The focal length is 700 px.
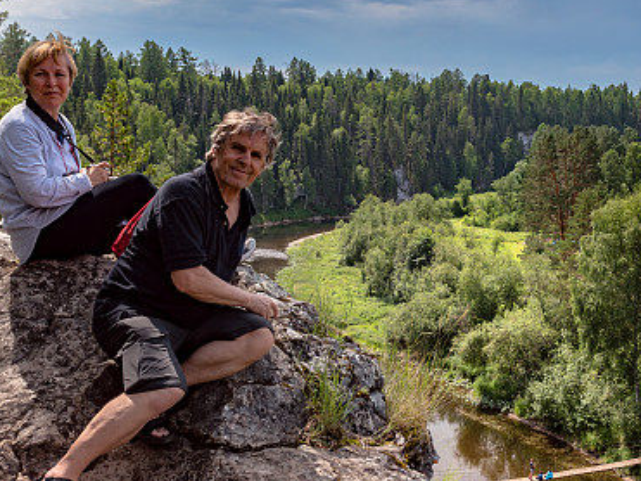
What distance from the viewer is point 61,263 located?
5377mm

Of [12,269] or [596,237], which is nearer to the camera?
[12,269]

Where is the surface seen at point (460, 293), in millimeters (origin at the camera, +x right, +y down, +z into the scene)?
(7065, 2647, 34429)

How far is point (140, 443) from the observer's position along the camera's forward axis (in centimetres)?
435

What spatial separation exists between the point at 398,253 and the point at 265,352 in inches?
1715

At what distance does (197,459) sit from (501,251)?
151 ft

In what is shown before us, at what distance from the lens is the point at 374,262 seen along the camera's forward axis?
4873 cm

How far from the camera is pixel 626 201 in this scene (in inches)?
898

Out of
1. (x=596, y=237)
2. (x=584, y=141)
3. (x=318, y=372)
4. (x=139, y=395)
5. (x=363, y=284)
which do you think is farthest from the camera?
(x=363, y=284)

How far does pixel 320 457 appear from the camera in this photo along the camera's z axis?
4.27 m

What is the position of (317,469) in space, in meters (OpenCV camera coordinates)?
(-0.01, 1.32, 4.08)

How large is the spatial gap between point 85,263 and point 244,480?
2227mm

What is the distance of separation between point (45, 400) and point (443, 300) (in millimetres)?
32323

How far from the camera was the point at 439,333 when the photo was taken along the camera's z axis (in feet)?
107

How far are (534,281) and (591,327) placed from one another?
21.0 feet

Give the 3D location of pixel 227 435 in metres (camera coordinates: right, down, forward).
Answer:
(-0.53, 1.14, 4.23)

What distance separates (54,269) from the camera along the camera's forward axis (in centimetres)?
531

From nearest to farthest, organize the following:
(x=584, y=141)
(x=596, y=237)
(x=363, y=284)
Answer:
1. (x=596, y=237)
2. (x=584, y=141)
3. (x=363, y=284)

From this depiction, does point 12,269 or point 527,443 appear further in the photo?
point 527,443

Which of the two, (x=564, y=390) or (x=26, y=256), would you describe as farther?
(x=564, y=390)

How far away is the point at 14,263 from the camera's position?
5.59m

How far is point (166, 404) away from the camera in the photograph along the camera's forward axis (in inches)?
154

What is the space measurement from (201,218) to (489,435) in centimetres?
2310
